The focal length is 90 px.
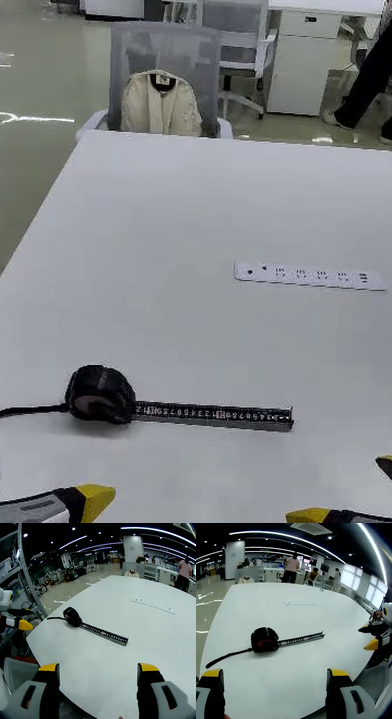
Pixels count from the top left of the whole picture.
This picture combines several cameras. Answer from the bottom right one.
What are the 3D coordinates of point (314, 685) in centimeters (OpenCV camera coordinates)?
(7.5, 20.0, 22.4)

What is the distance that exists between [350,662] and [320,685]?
20.3 cm

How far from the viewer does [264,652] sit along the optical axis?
27.7 cm

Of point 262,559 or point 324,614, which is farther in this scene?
point 262,559

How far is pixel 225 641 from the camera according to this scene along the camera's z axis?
0.261 m

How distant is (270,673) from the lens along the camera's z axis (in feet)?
0.743

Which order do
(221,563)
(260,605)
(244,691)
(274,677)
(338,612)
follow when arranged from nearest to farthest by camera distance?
(244,691)
(274,677)
(260,605)
(338,612)
(221,563)

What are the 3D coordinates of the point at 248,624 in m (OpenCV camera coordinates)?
(-0.202, 0.016, 0.362)

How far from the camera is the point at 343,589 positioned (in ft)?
15.273

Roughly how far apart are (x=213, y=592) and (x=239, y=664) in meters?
3.822

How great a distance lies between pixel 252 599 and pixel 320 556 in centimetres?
707.2

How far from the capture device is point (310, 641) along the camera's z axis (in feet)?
1.219

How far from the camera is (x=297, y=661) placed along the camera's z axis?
283 millimetres

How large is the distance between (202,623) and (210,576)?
208.62 inches

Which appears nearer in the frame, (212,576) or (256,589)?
(256,589)

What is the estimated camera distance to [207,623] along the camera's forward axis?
3.979ft

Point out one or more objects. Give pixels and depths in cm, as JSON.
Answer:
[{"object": "tape measure", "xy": [264, 639], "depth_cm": 24.2}]

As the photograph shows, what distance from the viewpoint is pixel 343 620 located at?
2.077ft
